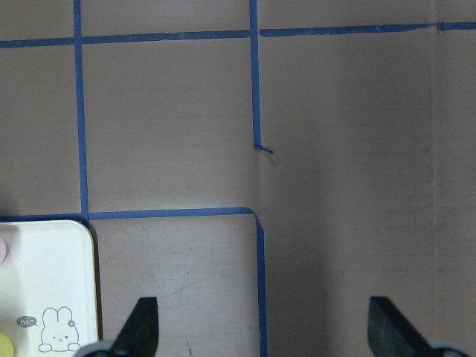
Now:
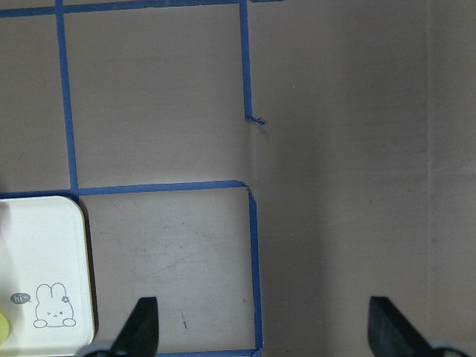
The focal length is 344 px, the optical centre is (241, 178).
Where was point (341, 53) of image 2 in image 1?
[347, 85]
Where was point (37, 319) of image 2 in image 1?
[42, 343]
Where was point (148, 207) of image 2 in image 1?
[156, 232]
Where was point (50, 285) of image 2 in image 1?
[57, 309]
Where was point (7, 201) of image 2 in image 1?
[18, 224]
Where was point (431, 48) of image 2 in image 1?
[435, 82]
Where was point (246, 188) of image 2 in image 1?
[254, 215]
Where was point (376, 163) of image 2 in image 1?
[382, 193]
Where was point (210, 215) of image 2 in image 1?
[217, 241]
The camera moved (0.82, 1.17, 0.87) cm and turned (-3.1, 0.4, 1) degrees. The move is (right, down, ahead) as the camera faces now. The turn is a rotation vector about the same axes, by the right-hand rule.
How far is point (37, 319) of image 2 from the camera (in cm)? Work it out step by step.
In image 1: (42, 343)
Lens distortion: small
Corrected for the turn = (42, 343) rotated by (3.1, -0.4, -1) degrees = (46, 325)
Parallax in x = 46 - 37 = 9 px, too small to triangulate
Depth ≈ 47.8 cm
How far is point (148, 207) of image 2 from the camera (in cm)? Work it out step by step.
In image 1: (156, 232)
Lens distortion: small
Corrected for the turn = (156, 232) rotated by (3.1, -0.4, -1) degrees = (155, 215)
Parallax in y = 215 - 207 = 8 px, too small to triangulate
Depth ≈ 46.8 cm
